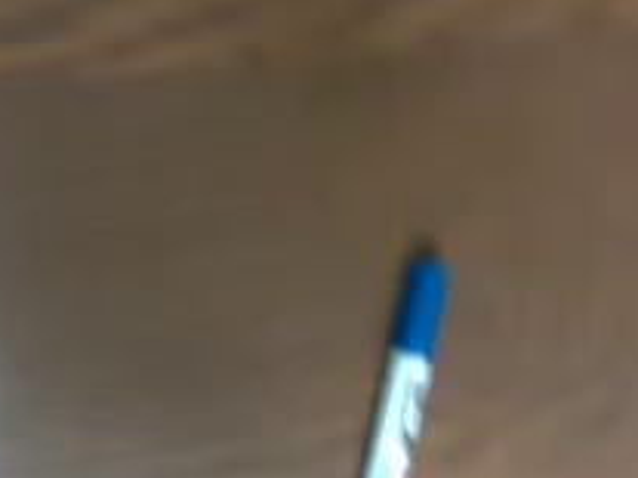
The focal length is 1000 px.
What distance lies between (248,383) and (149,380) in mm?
42

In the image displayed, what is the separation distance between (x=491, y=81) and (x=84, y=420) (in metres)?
0.214

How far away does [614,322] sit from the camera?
0.485 metres

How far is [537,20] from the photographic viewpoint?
442 millimetres

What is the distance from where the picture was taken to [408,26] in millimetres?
417

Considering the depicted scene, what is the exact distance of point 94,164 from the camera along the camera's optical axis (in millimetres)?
368

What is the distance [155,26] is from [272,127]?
6.1 cm

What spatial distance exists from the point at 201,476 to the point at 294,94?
0.158m

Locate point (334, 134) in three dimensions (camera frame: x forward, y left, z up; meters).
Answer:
(0.410, -0.004, 0.041)

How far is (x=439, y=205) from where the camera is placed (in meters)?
0.436

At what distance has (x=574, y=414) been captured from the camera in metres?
0.484

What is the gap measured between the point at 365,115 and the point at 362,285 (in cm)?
6.9

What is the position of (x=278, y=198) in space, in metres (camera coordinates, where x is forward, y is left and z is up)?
(0.404, 0.017, 0.016)

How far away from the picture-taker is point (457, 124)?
0.434 m

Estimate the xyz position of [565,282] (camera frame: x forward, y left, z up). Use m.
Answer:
(0.470, -0.101, -0.019)

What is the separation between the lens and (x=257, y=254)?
404mm

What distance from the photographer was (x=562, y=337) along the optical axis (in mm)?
474
